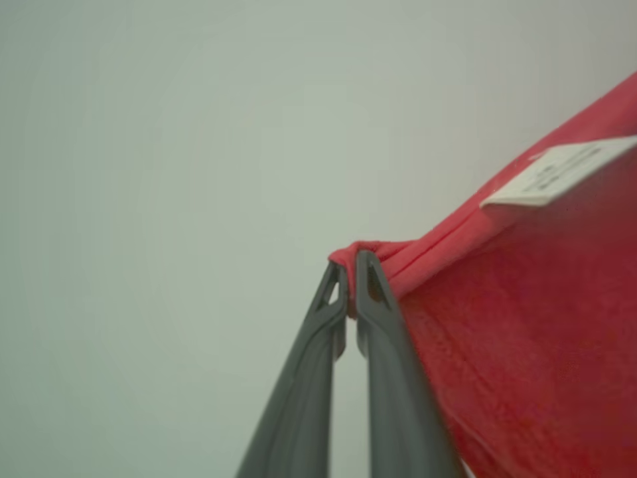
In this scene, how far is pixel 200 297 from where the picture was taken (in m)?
0.330

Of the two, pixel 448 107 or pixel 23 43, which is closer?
pixel 448 107

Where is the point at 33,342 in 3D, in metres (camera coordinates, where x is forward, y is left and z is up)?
(0.369, 0.320, -0.117)

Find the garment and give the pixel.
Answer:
(586,318)

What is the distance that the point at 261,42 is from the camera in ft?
1.123

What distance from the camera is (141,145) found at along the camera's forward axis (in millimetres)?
354

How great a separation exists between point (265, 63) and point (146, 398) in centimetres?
36.7

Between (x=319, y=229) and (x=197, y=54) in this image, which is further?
(x=197, y=54)

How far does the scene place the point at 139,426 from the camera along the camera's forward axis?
33.9 centimetres

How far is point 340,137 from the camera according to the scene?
306 millimetres

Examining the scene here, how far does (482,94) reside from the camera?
30.2cm

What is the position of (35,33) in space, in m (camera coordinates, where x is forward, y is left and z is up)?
(0.385, 0.326, 0.237)

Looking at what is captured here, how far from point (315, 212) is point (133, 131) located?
0.703 ft

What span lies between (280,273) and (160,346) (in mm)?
147

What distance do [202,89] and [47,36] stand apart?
0.683 feet

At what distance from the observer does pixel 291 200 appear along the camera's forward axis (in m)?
0.314

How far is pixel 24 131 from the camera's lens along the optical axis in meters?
0.388

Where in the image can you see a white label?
(563, 170)
